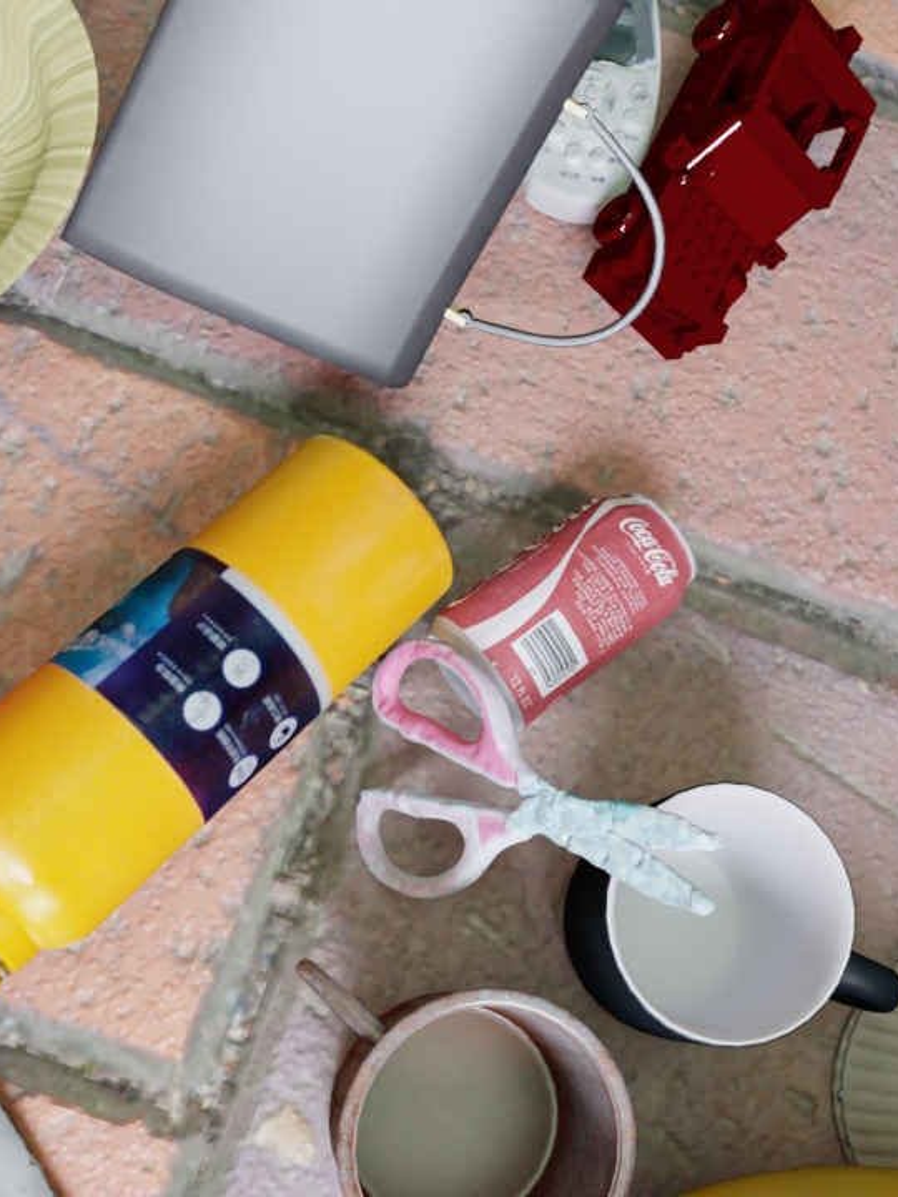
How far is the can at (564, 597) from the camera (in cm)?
57.7
